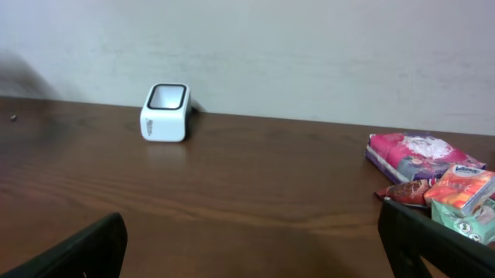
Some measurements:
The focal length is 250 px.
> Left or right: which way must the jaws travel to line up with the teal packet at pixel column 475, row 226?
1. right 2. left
1. right
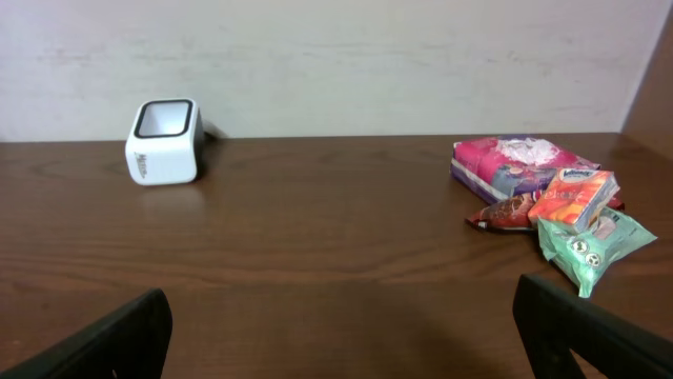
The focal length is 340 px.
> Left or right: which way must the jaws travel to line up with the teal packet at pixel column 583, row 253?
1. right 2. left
1. right
